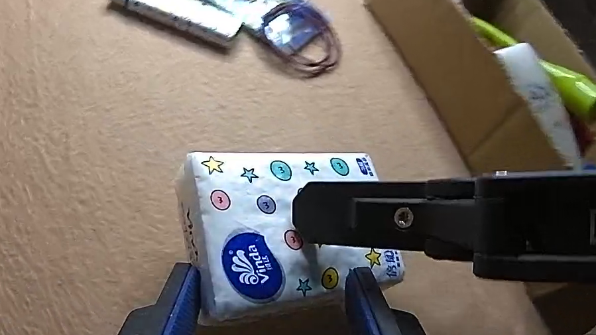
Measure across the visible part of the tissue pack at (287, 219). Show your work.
Actual size ≈ 5.2 cm
Endpoints: (276, 152), (303, 306)
Apparent size = √((303 − 276)² + (306 − 152)²) = 156 px
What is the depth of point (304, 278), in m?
0.122
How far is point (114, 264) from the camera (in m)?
0.151
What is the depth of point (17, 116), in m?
0.167
